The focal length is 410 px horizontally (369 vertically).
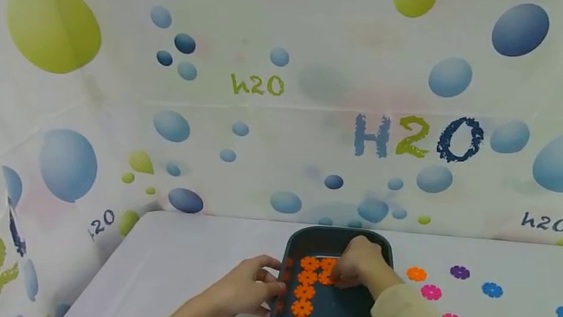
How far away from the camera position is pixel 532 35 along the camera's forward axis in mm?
528

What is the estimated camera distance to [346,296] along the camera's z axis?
2.057 feet

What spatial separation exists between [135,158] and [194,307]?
40.8 centimetres

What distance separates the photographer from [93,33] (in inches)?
25.91

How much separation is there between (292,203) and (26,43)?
460 millimetres

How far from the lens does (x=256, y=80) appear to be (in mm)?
636

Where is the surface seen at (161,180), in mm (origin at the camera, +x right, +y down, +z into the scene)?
(-217, 46, 786)

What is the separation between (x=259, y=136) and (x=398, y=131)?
223 millimetres

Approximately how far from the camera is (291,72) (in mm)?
619

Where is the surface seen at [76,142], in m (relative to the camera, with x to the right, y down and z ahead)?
(-0.314, -0.023, 0.688)

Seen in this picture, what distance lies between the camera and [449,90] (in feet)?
1.935

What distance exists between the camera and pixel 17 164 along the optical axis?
0.589m

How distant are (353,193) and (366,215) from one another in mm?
61

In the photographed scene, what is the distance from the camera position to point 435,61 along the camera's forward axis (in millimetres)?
571

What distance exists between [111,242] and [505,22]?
2.413ft

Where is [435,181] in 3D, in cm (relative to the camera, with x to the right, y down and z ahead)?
(26.3, 4.2, 68.6)

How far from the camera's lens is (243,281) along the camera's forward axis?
495 millimetres
